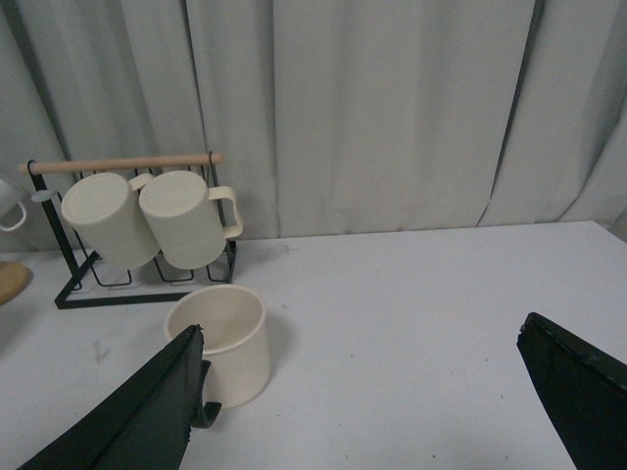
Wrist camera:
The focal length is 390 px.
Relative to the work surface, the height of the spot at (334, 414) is 0.0 centimetres.
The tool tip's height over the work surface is 25.9 centimetres.
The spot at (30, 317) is 0.0 centimetres above the work surface.
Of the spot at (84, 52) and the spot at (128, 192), the spot at (84, 52) is higher.
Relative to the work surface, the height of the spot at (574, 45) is 28.7 centimetres.
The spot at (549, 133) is 17.3 centimetres above the work surface.
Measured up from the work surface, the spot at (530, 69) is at 26.0 centimetres.
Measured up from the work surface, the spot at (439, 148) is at 15.5 centimetres.
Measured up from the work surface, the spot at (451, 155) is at 14.2 centimetres.
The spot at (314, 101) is 22.8 centimetres above the work surface.
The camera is 32.9 centimetres above the work surface.
